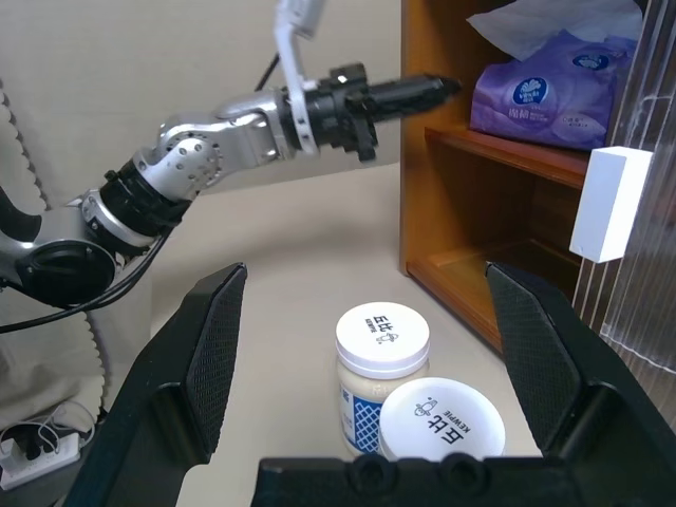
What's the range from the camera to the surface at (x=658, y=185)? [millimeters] 191 millimeters.
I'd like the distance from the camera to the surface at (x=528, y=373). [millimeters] 84 millimeters.
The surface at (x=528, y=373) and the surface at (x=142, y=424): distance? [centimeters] 7.2 centimeters.
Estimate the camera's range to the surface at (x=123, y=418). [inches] 2.5 inches.
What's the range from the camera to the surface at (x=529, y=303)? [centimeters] 8.5 centimeters.
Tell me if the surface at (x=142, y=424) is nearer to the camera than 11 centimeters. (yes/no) Yes.
